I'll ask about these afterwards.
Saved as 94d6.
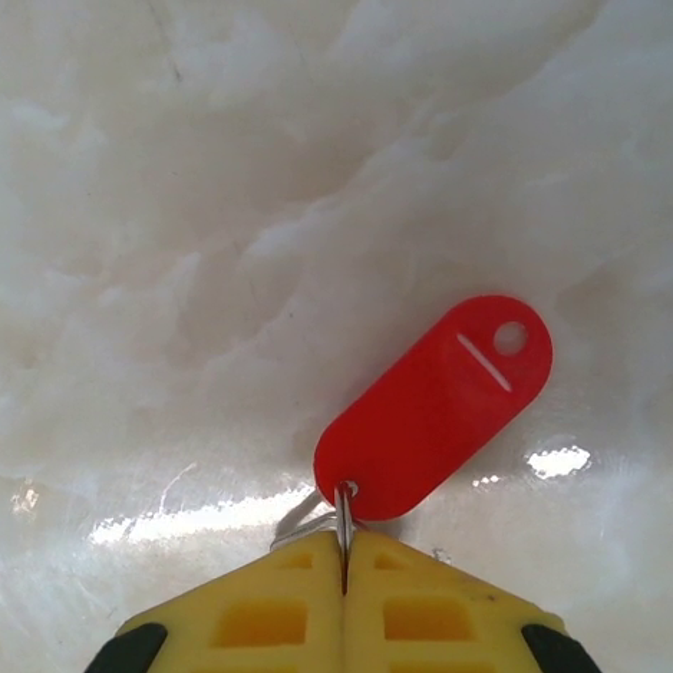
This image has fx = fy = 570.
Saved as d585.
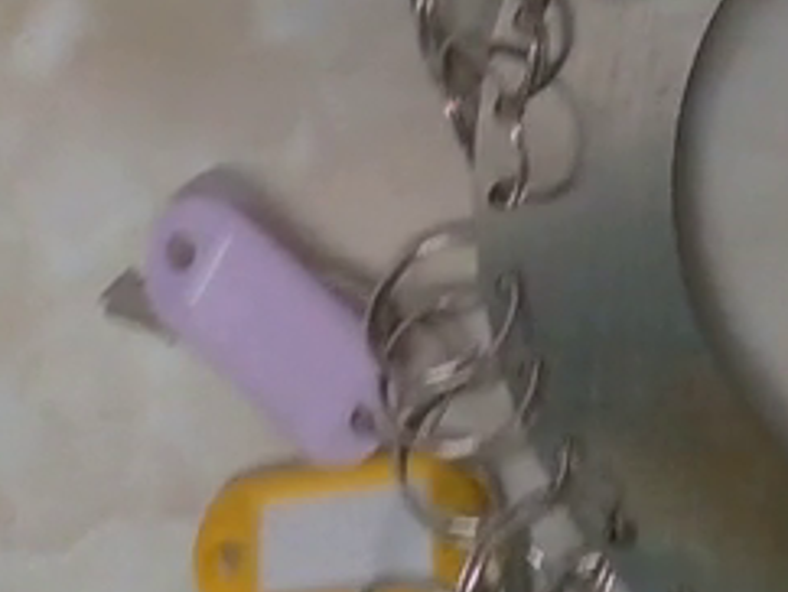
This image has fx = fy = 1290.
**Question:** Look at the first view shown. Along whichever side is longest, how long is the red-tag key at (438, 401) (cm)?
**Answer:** It comes to about 5 cm.

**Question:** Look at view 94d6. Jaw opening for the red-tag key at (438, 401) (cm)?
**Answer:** 2 cm wide.

